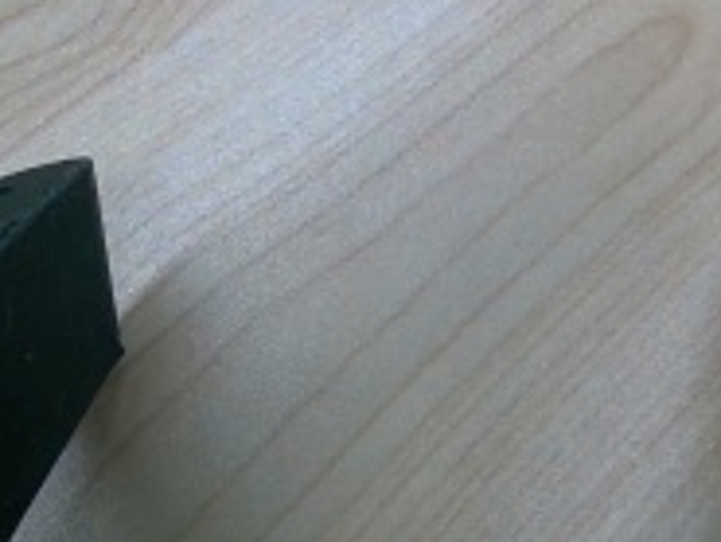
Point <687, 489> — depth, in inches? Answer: 4 in
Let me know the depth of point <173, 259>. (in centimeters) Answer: 10 cm
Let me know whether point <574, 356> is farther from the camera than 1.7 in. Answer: yes
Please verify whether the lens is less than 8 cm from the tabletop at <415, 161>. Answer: no
